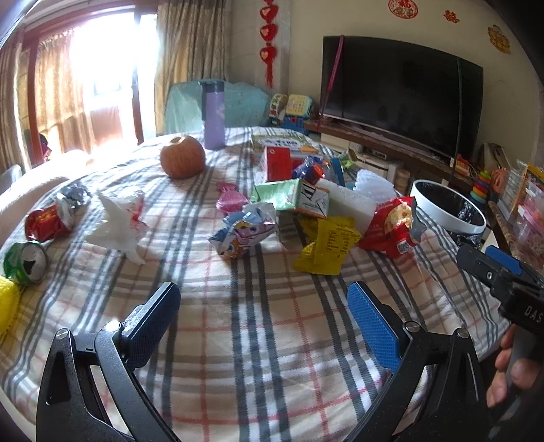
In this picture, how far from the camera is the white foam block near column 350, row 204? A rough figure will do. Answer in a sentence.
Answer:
The distance between the lens and the white foam block near column 350, row 204 is 22 centimeters.
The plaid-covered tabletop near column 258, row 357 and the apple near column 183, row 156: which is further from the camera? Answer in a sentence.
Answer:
Of the plaid-covered tabletop near column 258, row 357 and the apple near column 183, row 156, the more remote from the camera is the apple.
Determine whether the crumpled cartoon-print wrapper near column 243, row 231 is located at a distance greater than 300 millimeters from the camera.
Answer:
No
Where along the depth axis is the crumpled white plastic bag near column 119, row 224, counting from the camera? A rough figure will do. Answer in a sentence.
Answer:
The z-distance from the camera to the crumpled white plastic bag near column 119, row 224 is 17 centimeters.
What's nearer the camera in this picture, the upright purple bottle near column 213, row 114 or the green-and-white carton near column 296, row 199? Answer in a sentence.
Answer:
For the upright purple bottle near column 213, row 114 versus the green-and-white carton near column 296, row 199, closer to the camera is the green-and-white carton.
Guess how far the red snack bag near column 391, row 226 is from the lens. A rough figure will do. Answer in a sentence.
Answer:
The red snack bag near column 391, row 226 sits 20 centimeters from the camera.
